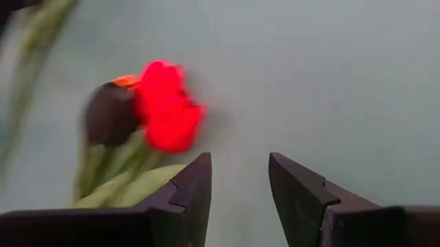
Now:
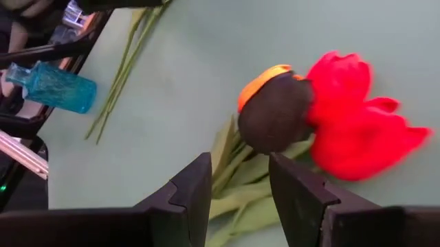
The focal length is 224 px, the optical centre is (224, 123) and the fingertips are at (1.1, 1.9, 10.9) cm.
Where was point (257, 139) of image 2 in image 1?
[100, 137]
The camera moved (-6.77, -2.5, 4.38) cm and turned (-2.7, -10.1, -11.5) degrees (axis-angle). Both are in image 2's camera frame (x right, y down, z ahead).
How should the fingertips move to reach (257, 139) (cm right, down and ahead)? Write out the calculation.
In image 1: (100, 137)
Lens distortion: small
Corrected for the turn = (100, 137) rotated by (2.7, 10.1, 11.5) degrees = (148, 106)
Shift in x = 148 - 257 = -109 px
Pixels from centre = 148 - 224 = -76 px
Depth = (focal length · move right - pixels from centre · move ahead) / shift = (224 · (-6.77) - (-76) · 4.38) / (-109) = (-1516.48 - (-332.88)) / (-109) = -1183.6 / (-109) = 10.9 cm
Right of the camera = (x - centre x) · depth / focal length = (257 - 224) · 10.9 / 224 = 1.6 cm
Down from the camera = (y - centre y) · depth / focal length = (139 - 123) · 10.9 / 224 = 0.8 cm
Offset = (right, down, depth) - fingertips = (1.6, 0.8, 10.9) - (1.1, 1.9, 10.9) = (0.5, -1.1, 0.0) cm
Would closing now pinch that exact spot? maybe
